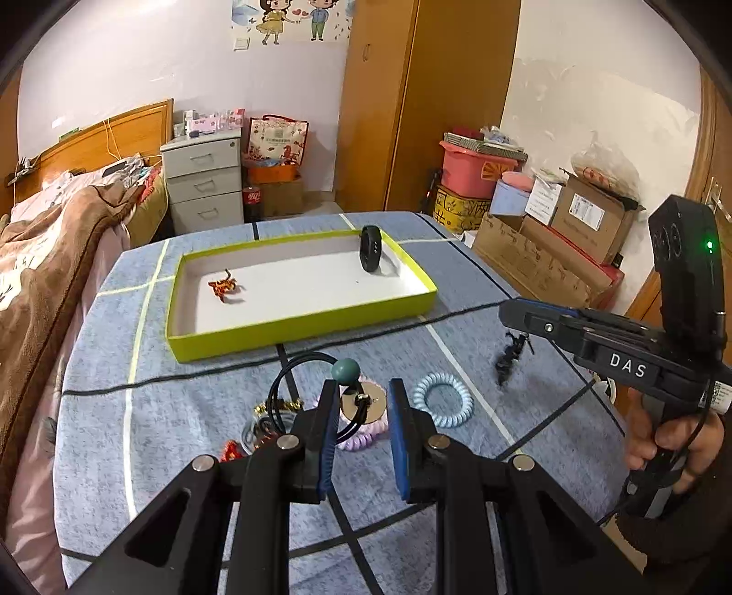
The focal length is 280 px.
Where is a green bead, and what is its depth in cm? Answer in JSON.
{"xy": [347, 370], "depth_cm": 12.2}
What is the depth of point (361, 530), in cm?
14.6
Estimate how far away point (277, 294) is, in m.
0.310
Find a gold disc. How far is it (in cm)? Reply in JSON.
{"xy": [377, 408], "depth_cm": 12.7}
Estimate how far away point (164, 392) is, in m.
0.195
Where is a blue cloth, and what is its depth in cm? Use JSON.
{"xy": [184, 401], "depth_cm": 19.4}
